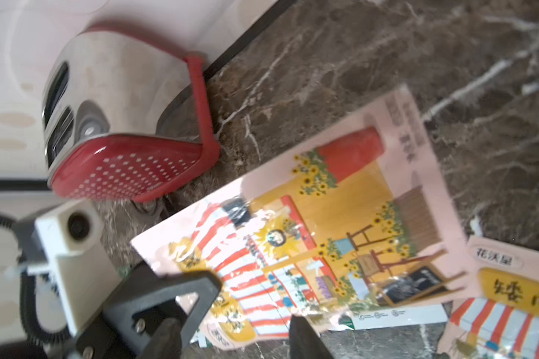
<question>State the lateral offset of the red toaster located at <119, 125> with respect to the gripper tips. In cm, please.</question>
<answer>13.9 cm left, roughly.</answer>
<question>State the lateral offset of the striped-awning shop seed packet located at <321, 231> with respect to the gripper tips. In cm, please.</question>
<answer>4.6 cm right, roughly.</answer>
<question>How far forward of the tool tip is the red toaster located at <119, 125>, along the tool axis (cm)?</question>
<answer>Still 23.2 cm.</answer>
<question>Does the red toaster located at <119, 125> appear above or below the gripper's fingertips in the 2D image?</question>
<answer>In the 2D image, the red toaster located at <119, 125> is above the gripper's fingertips.</answer>
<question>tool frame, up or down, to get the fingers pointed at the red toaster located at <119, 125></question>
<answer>Shift up.</answer>
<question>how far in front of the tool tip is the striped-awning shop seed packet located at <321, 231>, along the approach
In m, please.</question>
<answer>Roughly 0.046 m ahead of the tips.</answer>
